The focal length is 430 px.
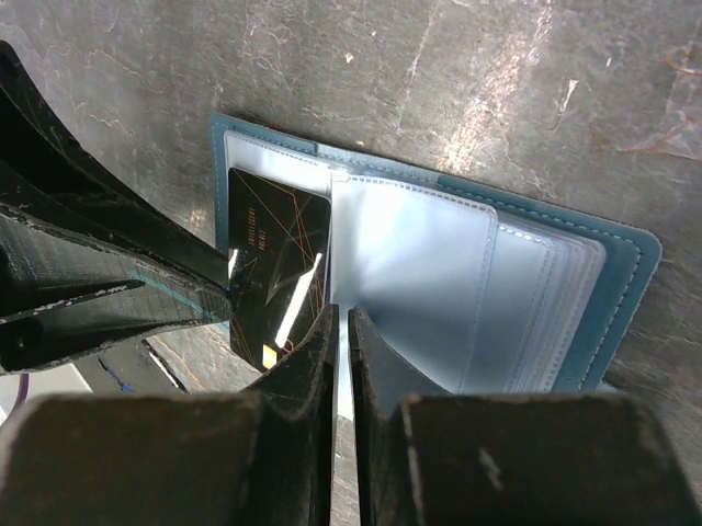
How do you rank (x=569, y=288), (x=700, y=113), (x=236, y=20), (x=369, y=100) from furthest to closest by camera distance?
(x=236, y=20) → (x=369, y=100) → (x=569, y=288) → (x=700, y=113)

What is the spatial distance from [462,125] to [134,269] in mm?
120

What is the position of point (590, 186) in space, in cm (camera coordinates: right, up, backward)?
(5.9, 1.9, -10.5)

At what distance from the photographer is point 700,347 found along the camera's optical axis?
101 millimetres

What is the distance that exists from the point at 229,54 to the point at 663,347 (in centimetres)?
17.0

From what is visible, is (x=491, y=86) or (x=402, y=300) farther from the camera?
(x=402, y=300)

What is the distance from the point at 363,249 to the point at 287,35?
0.253ft

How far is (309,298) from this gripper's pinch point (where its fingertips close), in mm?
17

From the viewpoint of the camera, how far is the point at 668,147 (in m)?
0.094

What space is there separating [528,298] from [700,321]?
0.124ft

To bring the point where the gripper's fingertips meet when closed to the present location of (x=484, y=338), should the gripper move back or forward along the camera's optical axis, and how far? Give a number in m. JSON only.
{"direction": "back", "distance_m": 0.023}

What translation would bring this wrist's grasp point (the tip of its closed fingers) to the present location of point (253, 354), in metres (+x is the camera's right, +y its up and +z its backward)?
(-0.040, -0.022, -0.042)

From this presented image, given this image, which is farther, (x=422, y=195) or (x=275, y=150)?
(x=275, y=150)

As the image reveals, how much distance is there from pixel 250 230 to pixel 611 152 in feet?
0.400

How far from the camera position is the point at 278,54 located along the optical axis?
0.150 metres

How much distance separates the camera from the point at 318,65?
0.463ft

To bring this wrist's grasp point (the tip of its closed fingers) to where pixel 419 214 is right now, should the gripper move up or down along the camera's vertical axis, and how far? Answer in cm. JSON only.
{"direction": "up", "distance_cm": 3.2}

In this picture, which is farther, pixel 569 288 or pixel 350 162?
pixel 350 162

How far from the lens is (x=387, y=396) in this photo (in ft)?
0.246

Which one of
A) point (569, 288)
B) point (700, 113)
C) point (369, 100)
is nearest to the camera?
point (700, 113)

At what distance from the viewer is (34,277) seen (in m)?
0.147

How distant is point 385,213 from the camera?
0.439 ft

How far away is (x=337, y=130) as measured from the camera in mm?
144

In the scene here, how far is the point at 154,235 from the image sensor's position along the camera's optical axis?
17.2cm

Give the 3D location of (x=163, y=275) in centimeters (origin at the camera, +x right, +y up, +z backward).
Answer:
(-6.7, -0.4, -15.6)

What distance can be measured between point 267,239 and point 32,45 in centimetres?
22.2

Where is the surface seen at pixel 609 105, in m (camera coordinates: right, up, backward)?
(0.060, 0.037, -0.098)
